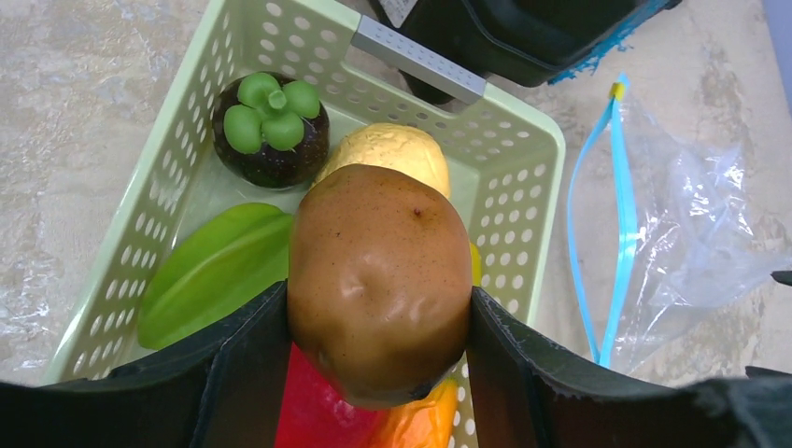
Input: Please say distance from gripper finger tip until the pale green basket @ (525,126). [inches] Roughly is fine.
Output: I estimate 6 inches.
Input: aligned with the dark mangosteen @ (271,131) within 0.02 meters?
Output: No.
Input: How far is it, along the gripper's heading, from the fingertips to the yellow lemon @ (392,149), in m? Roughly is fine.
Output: About 0.10 meters, forward only.
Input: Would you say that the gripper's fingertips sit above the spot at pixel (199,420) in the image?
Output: Yes.
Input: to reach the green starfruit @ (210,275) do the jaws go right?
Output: No.
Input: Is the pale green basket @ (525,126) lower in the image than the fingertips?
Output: No.
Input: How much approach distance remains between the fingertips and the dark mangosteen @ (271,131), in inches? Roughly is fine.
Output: 3 inches.
